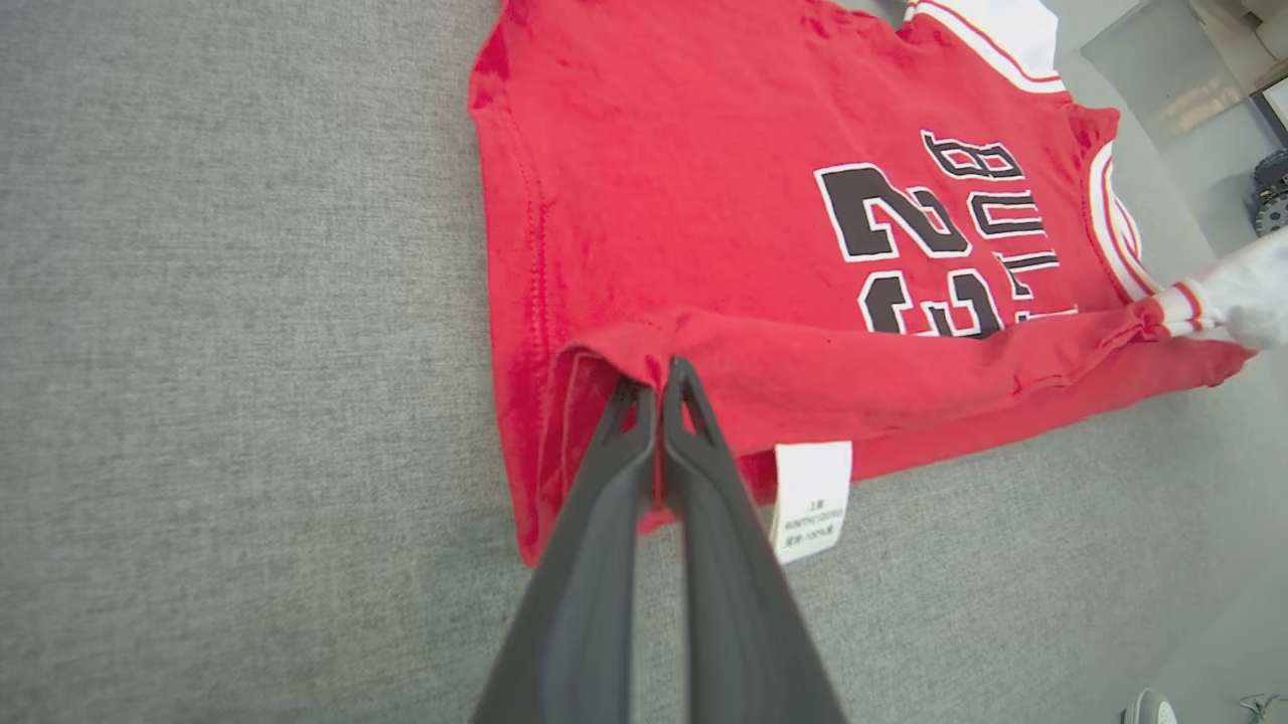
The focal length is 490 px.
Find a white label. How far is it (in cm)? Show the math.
Pixel: (811, 466)
Edges: (807, 555), (815, 443)
Apparent span = sqrt((815 - 807)^2 + (555 - 443)^2) = 112 px
Actual span ≈ 3.5 cm
Distance from the camera = focal length * actual span / apparent span = 490 * 3.5 / 112 = 15.3 cm
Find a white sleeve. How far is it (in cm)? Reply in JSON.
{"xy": [1003, 28], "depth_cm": 30.2}
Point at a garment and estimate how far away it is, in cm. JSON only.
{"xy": [807, 207], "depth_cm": 20.5}
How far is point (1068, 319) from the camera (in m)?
0.226
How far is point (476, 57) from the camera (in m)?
0.160
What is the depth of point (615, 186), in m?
0.173
